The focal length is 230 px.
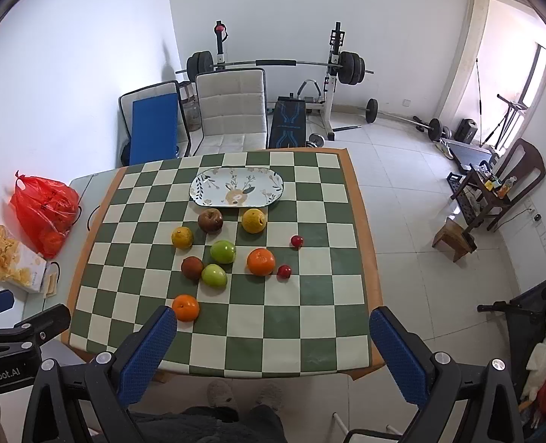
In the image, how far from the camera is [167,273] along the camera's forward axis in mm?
543

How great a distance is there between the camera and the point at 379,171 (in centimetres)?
185.1

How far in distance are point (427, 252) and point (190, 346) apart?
1.61 m

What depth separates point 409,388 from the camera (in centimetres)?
6.3

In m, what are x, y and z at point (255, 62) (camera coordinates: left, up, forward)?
(0.149, 1.381, 1.668)

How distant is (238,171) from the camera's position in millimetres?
720

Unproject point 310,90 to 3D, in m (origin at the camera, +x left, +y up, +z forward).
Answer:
(-0.383, 1.377, 2.147)

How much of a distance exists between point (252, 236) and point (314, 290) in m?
0.21

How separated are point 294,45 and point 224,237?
2125 millimetres

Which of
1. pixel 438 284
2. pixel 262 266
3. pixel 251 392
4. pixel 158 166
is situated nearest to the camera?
pixel 262 266

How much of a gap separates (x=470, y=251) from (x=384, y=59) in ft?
6.67

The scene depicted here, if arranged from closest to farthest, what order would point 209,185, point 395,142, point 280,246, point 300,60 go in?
1. point 280,246
2. point 209,185
3. point 300,60
4. point 395,142

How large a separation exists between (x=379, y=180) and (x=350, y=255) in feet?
4.77

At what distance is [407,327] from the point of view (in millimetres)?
1105

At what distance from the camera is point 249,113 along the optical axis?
129.2 cm

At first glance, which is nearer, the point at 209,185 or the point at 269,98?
the point at 209,185

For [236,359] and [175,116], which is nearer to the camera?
[236,359]

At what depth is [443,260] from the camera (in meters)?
1.35

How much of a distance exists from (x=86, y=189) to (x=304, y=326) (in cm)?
97.8

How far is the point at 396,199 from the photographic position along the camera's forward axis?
1.67 metres

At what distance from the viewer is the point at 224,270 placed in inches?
21.70

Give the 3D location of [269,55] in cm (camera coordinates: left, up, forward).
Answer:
(3.1, 163.2, 186.0)

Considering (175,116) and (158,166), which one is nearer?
(158,166)
